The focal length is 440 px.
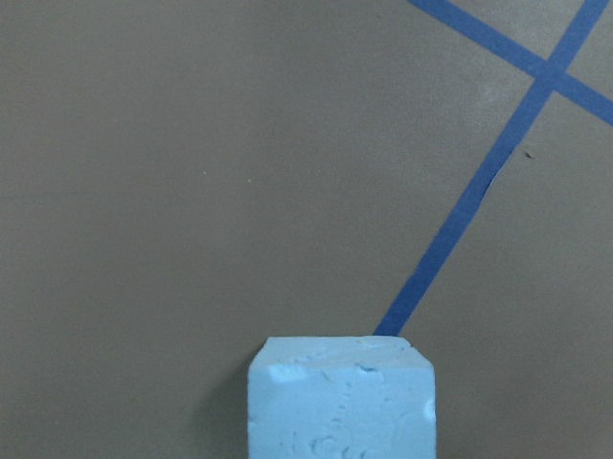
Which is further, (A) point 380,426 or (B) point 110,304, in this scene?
(B) point 110,304

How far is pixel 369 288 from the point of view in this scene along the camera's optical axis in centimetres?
20.5

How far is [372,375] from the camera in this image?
142 mm

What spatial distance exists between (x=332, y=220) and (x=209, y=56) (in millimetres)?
98

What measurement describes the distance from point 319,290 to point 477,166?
9.4cm

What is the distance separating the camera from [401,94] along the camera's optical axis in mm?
209

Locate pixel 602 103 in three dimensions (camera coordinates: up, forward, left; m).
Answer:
(0.059, 0.207, -0.140)

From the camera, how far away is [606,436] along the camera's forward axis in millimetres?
201

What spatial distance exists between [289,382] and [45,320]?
13.3 centimetres

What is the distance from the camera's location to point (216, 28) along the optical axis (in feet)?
0.691

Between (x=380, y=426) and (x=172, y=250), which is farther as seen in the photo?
(x=172, y=250)

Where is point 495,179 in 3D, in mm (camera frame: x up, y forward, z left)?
(23, 206, -88)

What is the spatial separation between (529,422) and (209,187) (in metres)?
0.183

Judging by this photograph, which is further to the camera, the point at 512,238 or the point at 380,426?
the point at 512,238

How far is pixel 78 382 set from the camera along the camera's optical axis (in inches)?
8.07

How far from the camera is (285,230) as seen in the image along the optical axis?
0.207 m

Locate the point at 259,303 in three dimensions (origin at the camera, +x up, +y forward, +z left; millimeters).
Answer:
(-35, 205, 22)

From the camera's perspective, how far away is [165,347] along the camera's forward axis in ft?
0.673

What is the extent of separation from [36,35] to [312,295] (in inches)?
7.15

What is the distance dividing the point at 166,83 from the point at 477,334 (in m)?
0.187

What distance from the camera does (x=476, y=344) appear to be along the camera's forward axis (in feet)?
0.668
